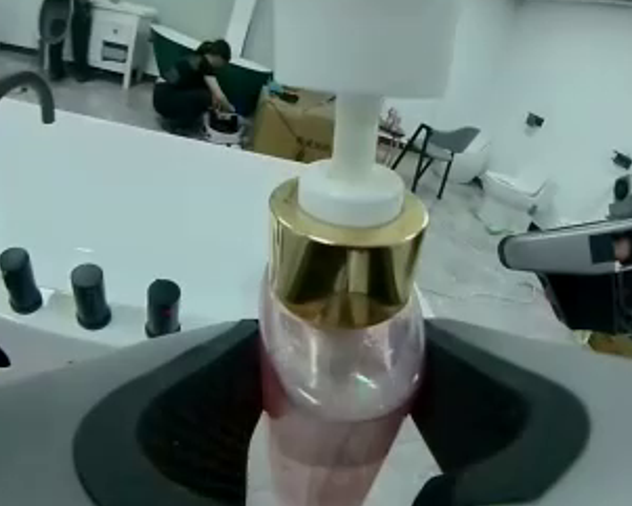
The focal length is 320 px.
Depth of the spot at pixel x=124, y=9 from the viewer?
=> The spot at pixel x=124, y=9 has a depth from the camera of 2152 millimetres.
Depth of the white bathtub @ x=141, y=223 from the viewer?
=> The white bathtub @ x=141, y=223 has a depth from the camera of 991 millimetres.
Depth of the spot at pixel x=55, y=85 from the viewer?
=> The spot at pixel x=55, y=85 has a depth from the camera of 2193 millimetres.
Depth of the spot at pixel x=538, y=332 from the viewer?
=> The spot at pixel x=538, y=332 has a depth from the camera of 1672 millimetres.
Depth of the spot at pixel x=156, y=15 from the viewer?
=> The spot at pixel x=156, y=15 has a depth from the camera of 2562 millimetres.
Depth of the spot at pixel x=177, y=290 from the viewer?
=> The spot at pixel x=177, y=290 has a depth from the camera of 402 millimetres.
